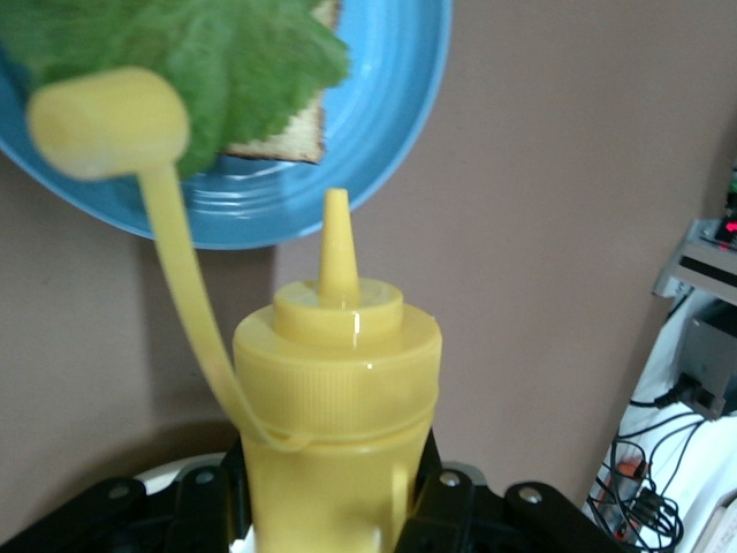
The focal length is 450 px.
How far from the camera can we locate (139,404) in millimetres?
252

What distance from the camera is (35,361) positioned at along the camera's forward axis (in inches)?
8.67

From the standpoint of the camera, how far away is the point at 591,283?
1.265 feet

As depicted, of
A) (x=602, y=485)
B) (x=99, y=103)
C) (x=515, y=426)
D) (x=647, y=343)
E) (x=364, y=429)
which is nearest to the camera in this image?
(x=99, y=103)

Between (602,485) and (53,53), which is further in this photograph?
(602,485)

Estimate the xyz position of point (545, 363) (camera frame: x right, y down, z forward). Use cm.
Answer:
(15.9, 7.7, 40.5)

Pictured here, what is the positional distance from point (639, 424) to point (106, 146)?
24.96 inches

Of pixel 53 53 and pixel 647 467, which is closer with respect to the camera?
pixel 53 53

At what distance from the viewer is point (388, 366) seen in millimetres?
93

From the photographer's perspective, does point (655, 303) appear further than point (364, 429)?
Yes

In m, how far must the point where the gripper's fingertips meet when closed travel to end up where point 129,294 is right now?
0.14

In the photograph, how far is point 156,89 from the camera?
130mm

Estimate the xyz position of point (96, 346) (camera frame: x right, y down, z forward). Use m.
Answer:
(-0.143, 0.035, 0.230)

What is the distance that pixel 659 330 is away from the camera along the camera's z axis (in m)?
0.47

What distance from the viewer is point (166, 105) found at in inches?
3.80

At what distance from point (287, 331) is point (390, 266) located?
0.19 metres

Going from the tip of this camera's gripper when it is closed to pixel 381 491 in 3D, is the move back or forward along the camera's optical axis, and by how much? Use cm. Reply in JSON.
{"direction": "back", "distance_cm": 6.4}

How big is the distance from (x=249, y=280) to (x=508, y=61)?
0.20 meters

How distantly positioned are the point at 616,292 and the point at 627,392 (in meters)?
0.16

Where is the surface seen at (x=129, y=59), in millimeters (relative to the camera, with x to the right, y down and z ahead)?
(-89, -81, 163)

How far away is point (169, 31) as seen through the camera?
161 millimetres

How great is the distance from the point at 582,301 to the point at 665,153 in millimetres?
135

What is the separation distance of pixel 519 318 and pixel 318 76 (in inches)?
9.96

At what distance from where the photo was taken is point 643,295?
42.6 cm

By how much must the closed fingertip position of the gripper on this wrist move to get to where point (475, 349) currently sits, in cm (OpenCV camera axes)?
(9.4, -0.3, 19.2)

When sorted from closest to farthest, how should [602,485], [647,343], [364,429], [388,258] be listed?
[364,429], [388,258], [647,343], [602,485]

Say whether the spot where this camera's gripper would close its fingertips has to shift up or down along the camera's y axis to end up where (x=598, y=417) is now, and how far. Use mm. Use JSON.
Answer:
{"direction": "down", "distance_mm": 95}
